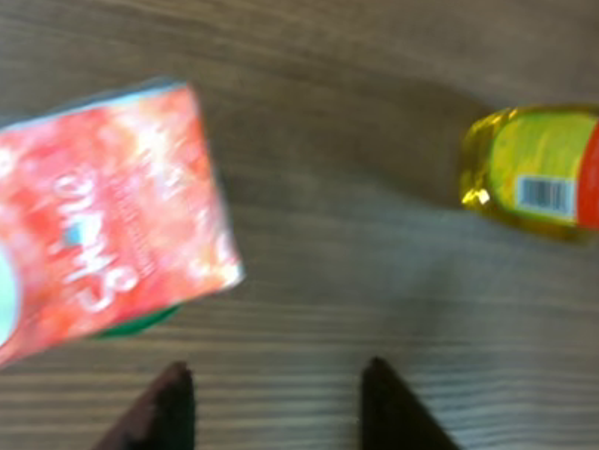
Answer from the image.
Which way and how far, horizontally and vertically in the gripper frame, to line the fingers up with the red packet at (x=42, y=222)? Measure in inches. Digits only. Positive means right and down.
(-2.0, -1.0)
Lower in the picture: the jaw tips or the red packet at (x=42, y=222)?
the jaw tips
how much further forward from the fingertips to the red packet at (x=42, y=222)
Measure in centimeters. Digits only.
2.1
